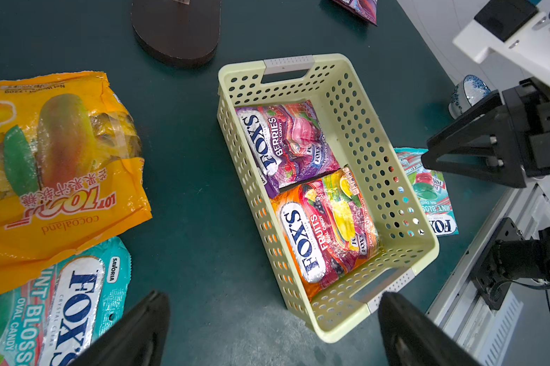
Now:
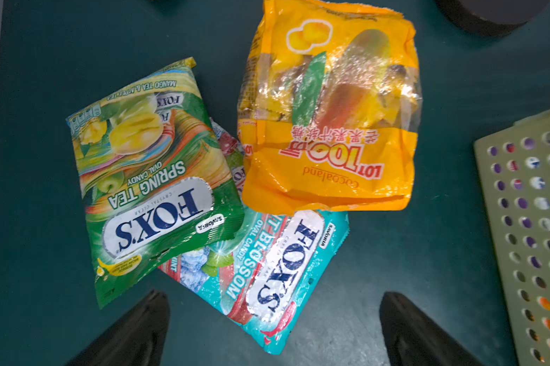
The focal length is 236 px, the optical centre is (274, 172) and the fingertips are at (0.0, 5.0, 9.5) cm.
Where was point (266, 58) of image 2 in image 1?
out of view
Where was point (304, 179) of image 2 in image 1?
[47, 237]
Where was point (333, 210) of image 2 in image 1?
[89, 248]
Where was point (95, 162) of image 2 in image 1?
out of view
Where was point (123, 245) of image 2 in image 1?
out of view
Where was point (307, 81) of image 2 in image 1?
[11, 155]
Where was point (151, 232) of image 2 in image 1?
out of view
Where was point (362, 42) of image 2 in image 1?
[53, 107]
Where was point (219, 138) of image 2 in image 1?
out of view
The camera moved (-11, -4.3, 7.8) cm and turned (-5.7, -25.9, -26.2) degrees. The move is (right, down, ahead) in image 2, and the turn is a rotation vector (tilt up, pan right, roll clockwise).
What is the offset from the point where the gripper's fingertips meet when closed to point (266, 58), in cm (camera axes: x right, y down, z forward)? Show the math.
Same point in image 1: out of view, so can't triangulate
Depth ≈ 18.2 cm
Right of the camera ≈ -0.6 cm
Down from the camera ≈ -8.2 cm
From the fingertips = (right, down, depth) - fingertips = (-0.6, -8.2, 18.2) - (0.0, 5.0, 9.5) = (-0.6, -13.2, 8.7) cm
Would the fingertips close on that exact spot? no
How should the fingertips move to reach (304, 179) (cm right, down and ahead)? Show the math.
Same point in image 1: (47, 237)
Lens distortion: small
Corrected for the turn = (47, 237) rotated by (5.7, 25.9, 26.2) degrees = (196, 141)
Disparity in x = 196 - 304 = -108 px
Pixels from centre = 196 - 274 = -78 px
Depth = (focal length × move right - pixels from centre × move ahead) / disparity = (236 × (-11) - (-78) × 7.8) / (-108) = (-2596 - (-608.4)) / (-108) = -1987.6 / (-108) = 18.4 cm
Right of the camera = (x - centre x) × depth / focal length = (304 - 274) × 18.4 / 236 = 2.3 cm
Down from the camera = (y - centre y) × depth / focal length = (179 - 172) × 18.4 / 236 = 0.5 cm
From the fingertips = (right, down, depth) - fingertips = (2.3, 0.5, 18.4) - (0.0, 5.0, 9.5) = (2.3, -4.5, 8.9) cm
Would the fingertips close on that exact spot? no
